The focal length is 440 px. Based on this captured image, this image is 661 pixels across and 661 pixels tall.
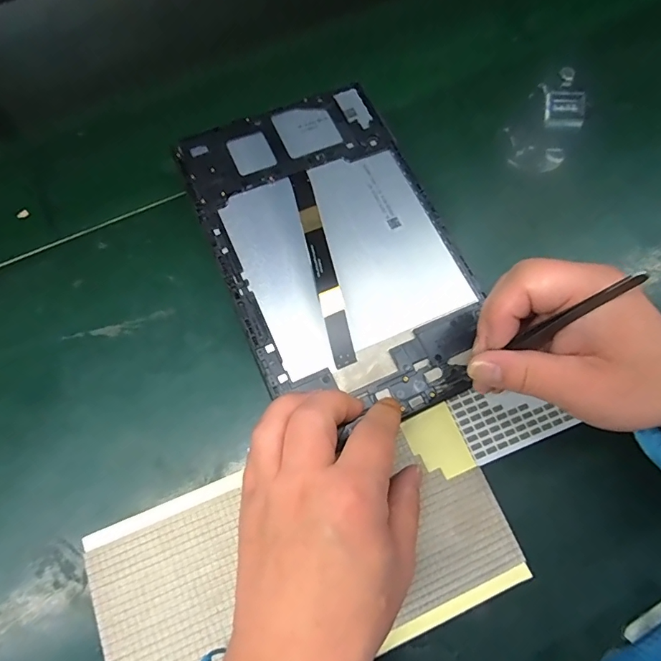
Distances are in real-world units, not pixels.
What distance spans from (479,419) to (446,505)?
0.194 feet

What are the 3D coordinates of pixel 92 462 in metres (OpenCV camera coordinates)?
(-0.148, 0.082, 0.272)

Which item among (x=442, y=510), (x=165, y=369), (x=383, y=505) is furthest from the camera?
(x=165, y=369)

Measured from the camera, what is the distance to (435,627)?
24.5 centimetres

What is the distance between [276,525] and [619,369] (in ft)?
0.57

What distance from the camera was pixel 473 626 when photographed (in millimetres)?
246

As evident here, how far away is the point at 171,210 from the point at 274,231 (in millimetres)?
87

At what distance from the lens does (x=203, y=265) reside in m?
0.31

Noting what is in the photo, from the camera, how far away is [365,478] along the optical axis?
19.6 cm

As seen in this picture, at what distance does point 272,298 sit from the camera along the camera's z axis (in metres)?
0.28

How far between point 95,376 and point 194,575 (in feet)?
0.46

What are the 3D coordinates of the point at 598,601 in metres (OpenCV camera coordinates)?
(0.156, 0.158, 0.255)

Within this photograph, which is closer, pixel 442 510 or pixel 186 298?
pixel 442 510

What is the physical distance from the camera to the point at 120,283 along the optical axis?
31.0 cm

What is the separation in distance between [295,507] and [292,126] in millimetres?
260

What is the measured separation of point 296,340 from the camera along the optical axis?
27.2 cm

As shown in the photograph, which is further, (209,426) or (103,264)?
(103,264)

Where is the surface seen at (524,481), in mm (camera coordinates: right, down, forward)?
(122, 95, 276)

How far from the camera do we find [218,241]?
291 millimetres

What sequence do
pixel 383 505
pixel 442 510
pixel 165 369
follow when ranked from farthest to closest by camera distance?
pixel 165 369
pixel 442 510
pixel 383 505

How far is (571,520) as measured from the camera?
27.0 cm

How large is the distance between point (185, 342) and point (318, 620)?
18.6 centimetres

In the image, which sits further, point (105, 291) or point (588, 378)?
point (105, 291)
